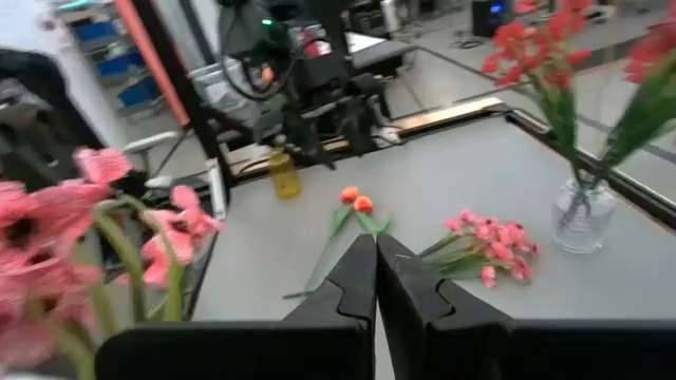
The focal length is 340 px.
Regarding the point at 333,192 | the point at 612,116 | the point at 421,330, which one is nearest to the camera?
the point at 421,330

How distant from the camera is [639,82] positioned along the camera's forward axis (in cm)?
35.9

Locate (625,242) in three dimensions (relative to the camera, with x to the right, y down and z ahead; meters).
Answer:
(0.408, 0.072, 0.488)

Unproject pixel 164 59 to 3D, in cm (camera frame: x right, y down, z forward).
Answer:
(-38.5, -28.5, 72.1)

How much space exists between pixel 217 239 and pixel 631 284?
2.350ft

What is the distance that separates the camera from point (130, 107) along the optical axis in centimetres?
497.9

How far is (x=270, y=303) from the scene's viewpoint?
0.546 meters

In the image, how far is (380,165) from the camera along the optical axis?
2.795ft

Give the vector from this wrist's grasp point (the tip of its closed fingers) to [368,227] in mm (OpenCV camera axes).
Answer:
(35, 47, 539)

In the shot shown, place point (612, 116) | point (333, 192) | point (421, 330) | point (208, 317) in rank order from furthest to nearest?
1. point (612, 116)
2. point (333, 192)
3. point (208, 317)
4. point (421, 330)

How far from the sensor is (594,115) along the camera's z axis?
8.393ft

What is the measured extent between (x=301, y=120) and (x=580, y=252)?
43.8cm

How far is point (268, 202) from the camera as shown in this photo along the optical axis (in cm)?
82.8

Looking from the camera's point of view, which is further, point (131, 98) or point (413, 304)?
point (131, 98)

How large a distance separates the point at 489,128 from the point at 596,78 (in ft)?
10.225

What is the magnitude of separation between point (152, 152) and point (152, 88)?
384.2 centimetres

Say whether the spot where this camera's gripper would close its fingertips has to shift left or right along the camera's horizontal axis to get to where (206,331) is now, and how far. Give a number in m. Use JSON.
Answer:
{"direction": "left", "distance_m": 0.024}

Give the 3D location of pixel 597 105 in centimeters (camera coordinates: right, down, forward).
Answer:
(202.5, -70.4, 269.1)

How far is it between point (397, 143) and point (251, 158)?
0.446 metres

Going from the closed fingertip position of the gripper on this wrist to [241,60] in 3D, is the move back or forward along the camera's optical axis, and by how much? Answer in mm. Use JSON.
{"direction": "forward", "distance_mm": 308}

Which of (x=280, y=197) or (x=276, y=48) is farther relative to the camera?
(x=280, y=197)

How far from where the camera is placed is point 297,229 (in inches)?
27.59

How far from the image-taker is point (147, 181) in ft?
3.017

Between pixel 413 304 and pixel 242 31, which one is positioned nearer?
pixel 413 304

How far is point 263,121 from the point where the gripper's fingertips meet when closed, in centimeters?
36.5

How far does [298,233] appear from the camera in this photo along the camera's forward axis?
0.689m

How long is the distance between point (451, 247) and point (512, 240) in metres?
0.094
